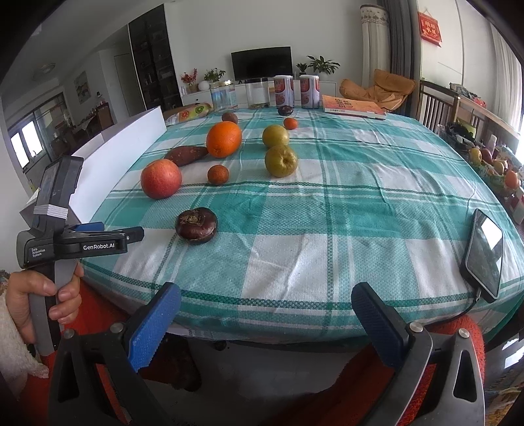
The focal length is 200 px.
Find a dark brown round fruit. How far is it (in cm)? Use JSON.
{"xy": [195, 225], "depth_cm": 20.6}
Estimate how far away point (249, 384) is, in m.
0.54
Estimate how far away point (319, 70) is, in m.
2.10
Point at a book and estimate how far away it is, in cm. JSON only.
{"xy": [333, 105], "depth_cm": 53.1}
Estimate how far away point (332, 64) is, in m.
2.04
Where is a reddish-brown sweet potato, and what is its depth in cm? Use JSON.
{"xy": [180, 156], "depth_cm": 34.6}
